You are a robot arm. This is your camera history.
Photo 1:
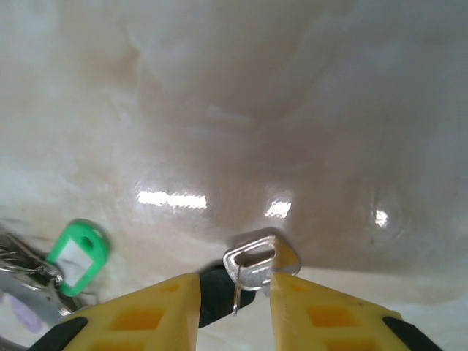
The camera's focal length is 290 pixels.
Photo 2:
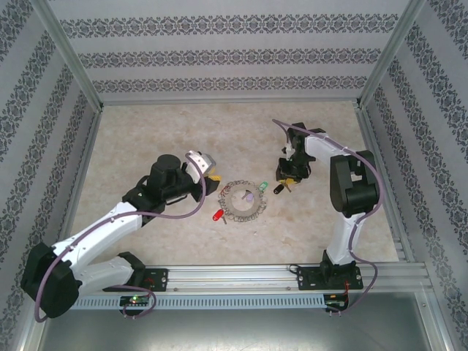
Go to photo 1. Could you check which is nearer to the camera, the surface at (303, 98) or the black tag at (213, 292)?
surface at (303, 98)
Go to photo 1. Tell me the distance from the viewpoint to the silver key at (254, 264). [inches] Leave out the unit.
4.0
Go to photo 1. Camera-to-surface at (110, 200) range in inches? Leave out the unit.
4.2
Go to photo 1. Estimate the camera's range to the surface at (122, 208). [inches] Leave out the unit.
4.2
